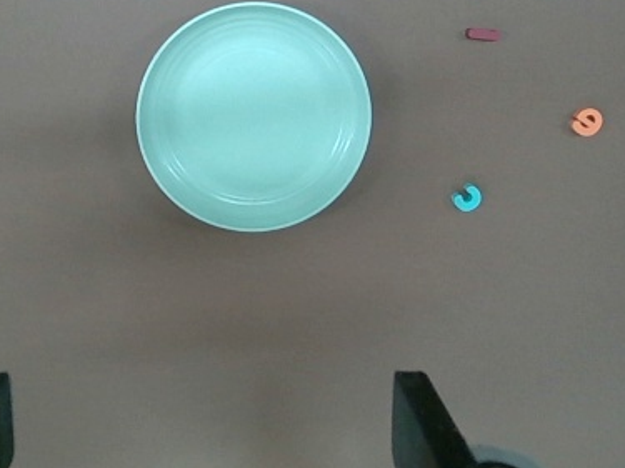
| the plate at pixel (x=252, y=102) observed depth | 22.2 inches |
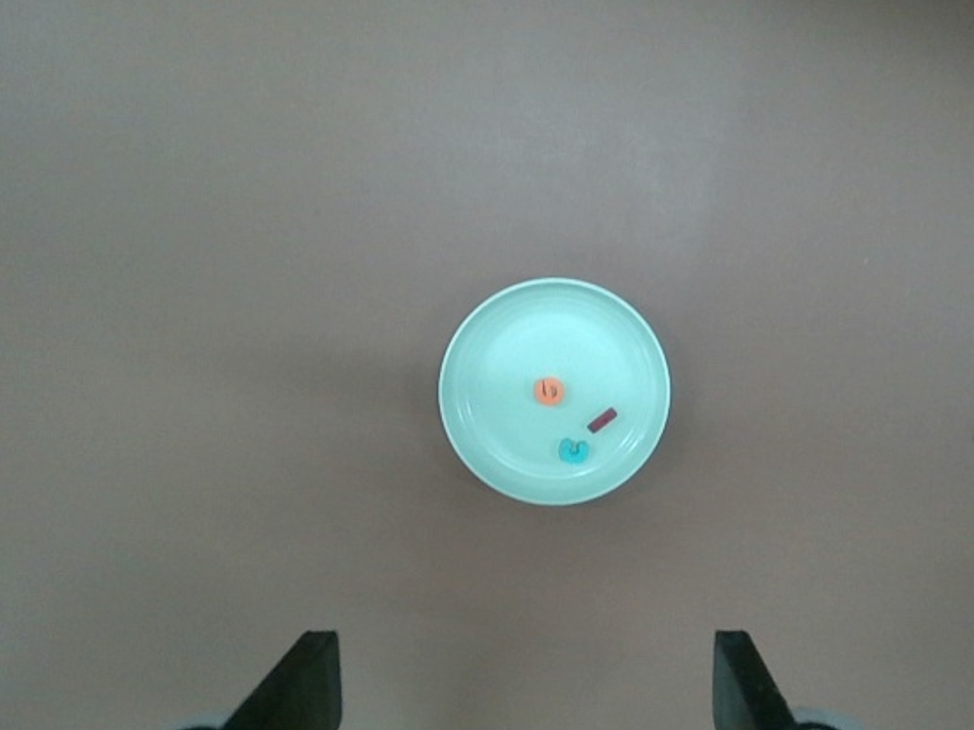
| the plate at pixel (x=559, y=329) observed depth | 23.6 inches |
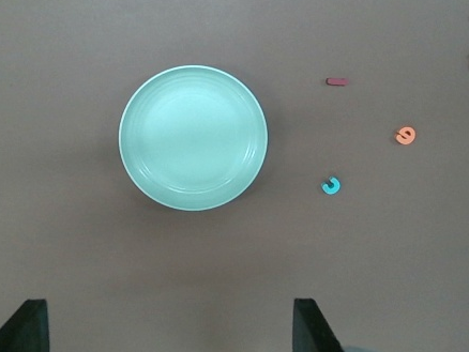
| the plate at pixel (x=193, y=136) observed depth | 22.7 inches |
